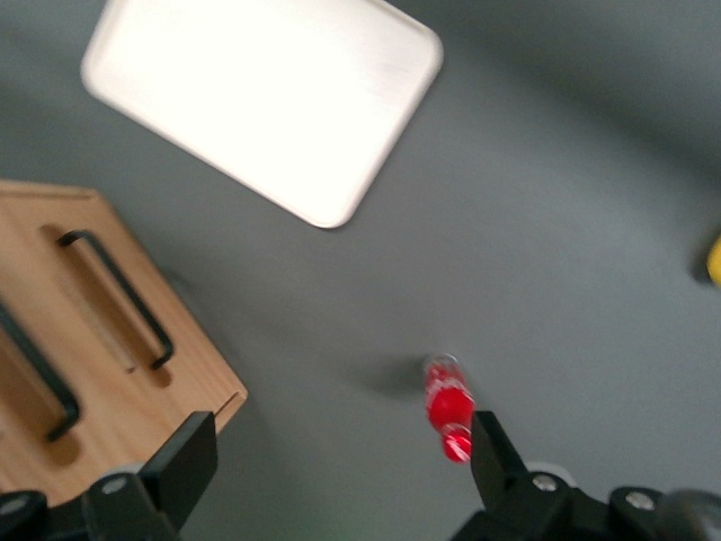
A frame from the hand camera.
range to the point at (x=615, y=224): 21 inches.
camera distance the point at (x=434, y=232) minus the bottle at (x=447, y=408): 4 inches.
estimated depth of the point at (x=238, y=184): 22 inches.
direct distance the point at (x=238, y=184)–the bottle at (x=447, y=408): 15 inches.
depth reading for the point at (x=256, y=203): 22 inches.
distance from camera to the point at (x=690, y=151): 20 inches.
the point at (x=368, y=239) z distance from camera: 22 inches.
